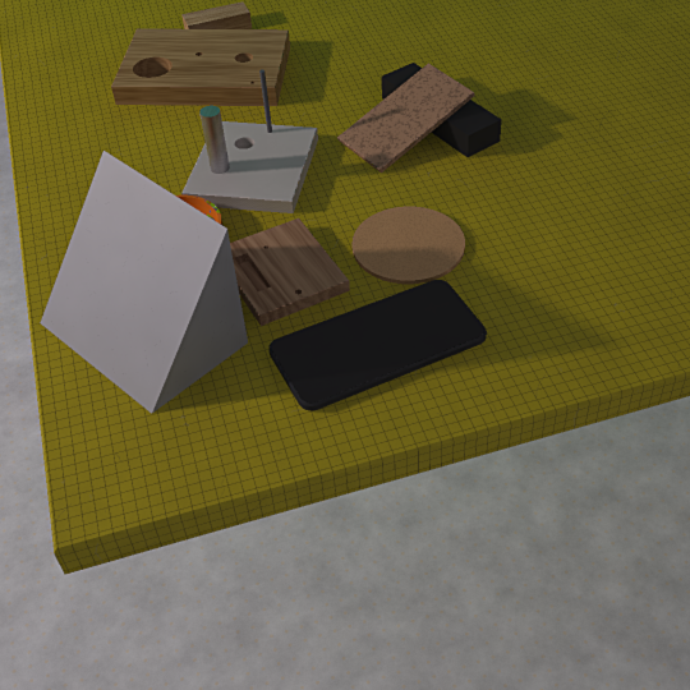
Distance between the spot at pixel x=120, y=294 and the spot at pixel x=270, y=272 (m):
0.123
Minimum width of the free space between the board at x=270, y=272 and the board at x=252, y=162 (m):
0.021
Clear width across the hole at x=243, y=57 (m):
0.019
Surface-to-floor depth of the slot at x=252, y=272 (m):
0.009
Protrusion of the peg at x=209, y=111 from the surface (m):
0.060
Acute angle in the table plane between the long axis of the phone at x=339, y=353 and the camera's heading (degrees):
68
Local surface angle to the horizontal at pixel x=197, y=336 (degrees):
90
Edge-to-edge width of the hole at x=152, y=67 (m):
0.039
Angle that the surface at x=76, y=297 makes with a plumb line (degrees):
40
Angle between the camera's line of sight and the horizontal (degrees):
46
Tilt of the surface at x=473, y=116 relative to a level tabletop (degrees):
0
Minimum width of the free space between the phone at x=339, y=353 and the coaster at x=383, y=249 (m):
0.006
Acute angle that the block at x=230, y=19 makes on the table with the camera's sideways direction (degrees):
20
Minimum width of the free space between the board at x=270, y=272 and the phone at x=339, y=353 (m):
0.024
